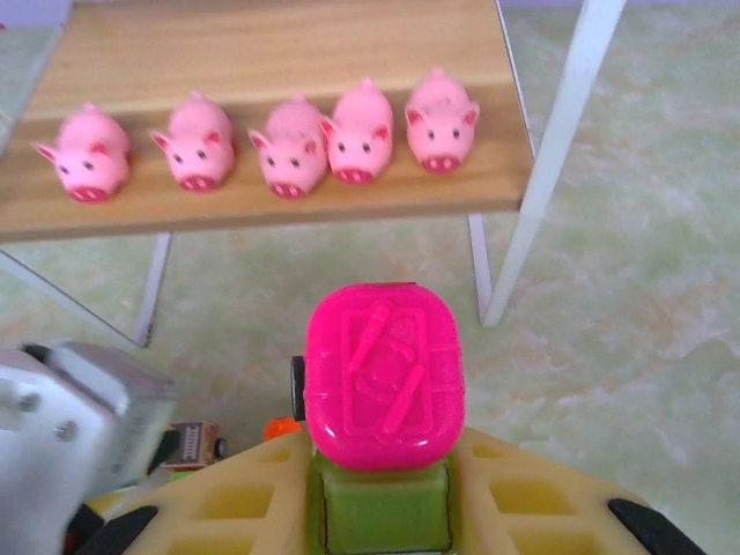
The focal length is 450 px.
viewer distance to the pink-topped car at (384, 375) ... 6.5 centimeters.
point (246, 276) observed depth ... 38.8 centimeters.
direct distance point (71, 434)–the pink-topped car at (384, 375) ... 12.6 centimeters.
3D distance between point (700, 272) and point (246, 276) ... 37.2 centimeters.
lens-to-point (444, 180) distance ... 21.6 centimeters.
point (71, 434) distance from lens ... 13.9 centimeters.
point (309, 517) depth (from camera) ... 6.9 centimeters.
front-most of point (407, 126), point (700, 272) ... Point (407, 126).
